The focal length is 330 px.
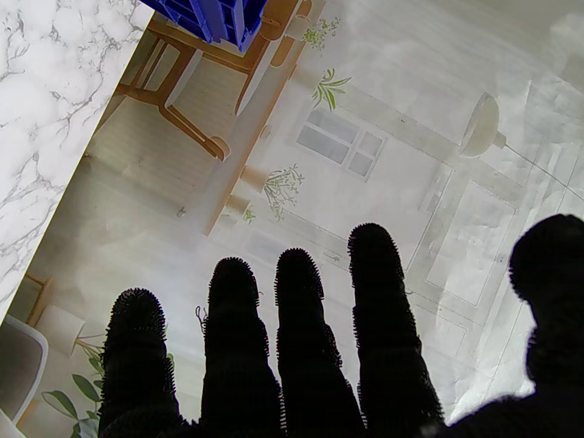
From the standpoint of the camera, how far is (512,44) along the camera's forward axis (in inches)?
26.09

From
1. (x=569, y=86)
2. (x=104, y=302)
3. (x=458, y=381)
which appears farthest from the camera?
(x=569, y=86)

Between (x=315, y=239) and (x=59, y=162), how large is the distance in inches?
15.38

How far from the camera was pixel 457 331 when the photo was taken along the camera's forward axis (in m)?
0.618

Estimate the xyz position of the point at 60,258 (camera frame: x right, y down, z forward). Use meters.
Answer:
(-0.361, 0.062, 0.547)

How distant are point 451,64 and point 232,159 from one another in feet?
1.550

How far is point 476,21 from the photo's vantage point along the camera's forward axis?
667 millimetres

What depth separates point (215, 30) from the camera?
0.251m

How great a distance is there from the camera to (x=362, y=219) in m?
0.614

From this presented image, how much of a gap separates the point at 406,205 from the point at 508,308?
30.1 centimetres

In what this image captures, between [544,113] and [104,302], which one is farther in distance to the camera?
[544,113]

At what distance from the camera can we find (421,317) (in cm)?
60.9

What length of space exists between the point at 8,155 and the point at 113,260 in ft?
0.897

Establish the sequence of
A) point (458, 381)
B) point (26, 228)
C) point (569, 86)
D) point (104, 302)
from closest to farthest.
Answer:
point (26, 228), point (104, 302), point (458, 381), point (569, 86)

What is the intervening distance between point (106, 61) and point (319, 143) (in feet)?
1.136

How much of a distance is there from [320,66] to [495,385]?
71.7 centimetres

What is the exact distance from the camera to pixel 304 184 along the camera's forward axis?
619mm

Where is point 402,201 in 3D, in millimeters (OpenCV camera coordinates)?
(210, -34, 617)

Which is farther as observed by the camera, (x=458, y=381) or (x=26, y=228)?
(x=458, y=381)

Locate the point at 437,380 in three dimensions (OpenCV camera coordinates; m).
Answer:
(0.279, 0.308, 0.609)

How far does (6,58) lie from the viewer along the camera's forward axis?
10.68 inches

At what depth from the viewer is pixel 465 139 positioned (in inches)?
24.84
